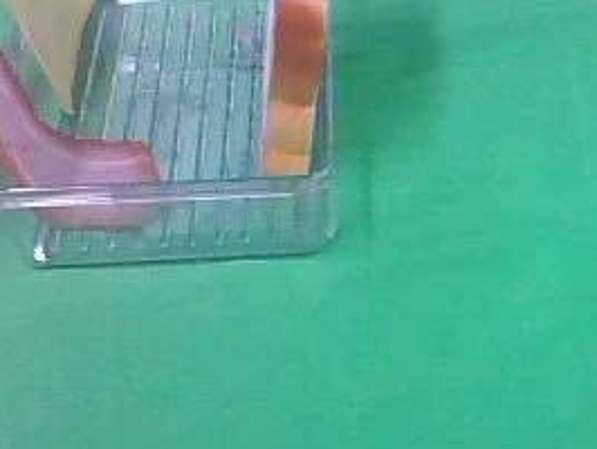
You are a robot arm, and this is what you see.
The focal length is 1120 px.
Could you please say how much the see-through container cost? I'm sorry, but its price can't be told from the photo.
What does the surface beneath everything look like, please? It is a plain green surface.
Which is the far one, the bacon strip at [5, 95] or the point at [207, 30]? The point at [207, 30]
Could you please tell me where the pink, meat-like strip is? In the clear tray
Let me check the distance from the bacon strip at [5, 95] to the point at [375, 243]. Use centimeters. 15.5 centimetres
